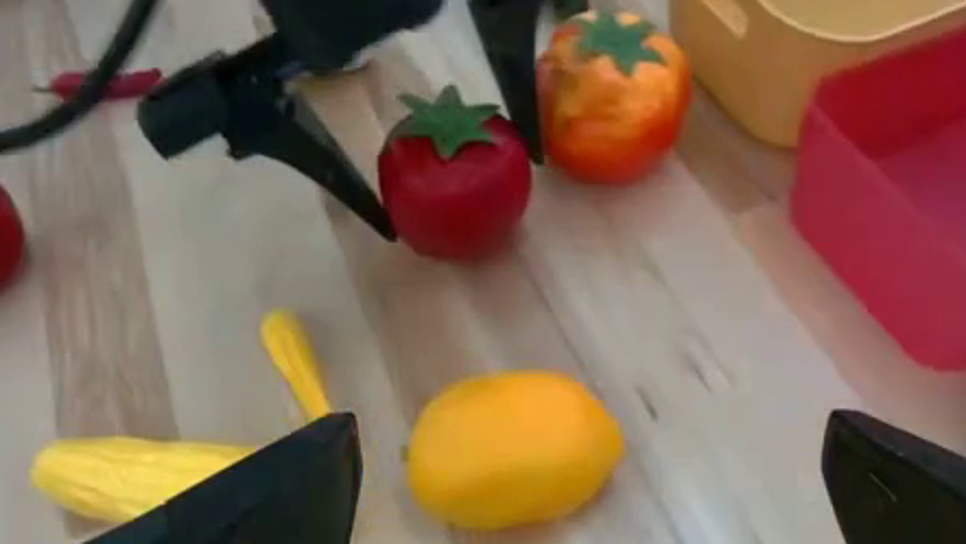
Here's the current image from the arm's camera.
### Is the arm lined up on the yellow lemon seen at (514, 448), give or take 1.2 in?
no

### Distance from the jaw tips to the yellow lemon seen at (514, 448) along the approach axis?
Only counting the approach direction, the yellow lemon seen at (514, 448) is forward of the fingertip plane by 10.7 cm.

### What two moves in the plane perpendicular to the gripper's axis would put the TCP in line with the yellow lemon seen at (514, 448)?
The sideways and vertical offset from the gripper's axis to the yellow lemon seen at (514, 448) is 1.5 cm to the left and 6.3 cm down.

